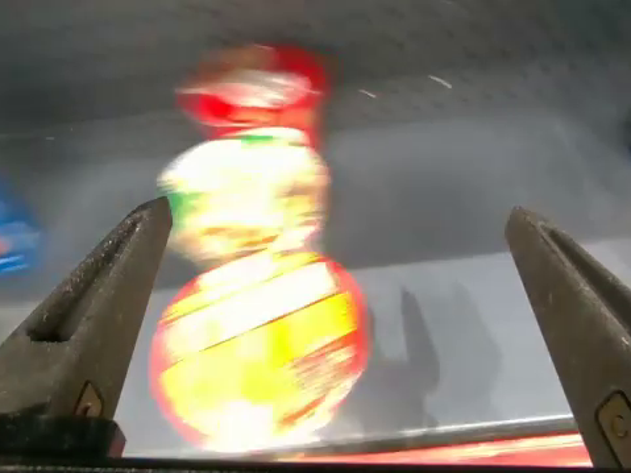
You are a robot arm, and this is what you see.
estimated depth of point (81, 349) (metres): 0.074
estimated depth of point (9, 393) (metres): 0.064
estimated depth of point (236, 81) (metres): 0.337
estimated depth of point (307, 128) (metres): 0.336
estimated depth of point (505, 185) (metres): 0.391
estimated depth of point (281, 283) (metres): 0.227
